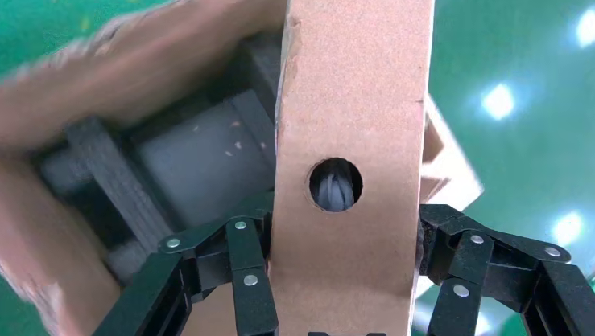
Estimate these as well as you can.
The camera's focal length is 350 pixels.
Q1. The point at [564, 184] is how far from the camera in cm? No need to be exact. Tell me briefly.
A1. Somewhere near 50cm.

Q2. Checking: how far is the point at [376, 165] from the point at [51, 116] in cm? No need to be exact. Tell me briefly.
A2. The distance is about 33cm.

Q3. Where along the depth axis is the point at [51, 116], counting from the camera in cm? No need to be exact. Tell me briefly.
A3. 32cm from the camera.

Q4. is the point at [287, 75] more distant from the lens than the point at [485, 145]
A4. nope

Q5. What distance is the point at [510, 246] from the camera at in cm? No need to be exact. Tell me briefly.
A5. 10cm.

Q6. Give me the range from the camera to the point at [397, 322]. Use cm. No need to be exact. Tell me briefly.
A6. 11cm, roughly.

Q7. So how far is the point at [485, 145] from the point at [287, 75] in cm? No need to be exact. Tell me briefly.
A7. Around 45cm.

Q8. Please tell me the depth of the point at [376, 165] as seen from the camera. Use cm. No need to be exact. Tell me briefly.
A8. It's 11cm away.

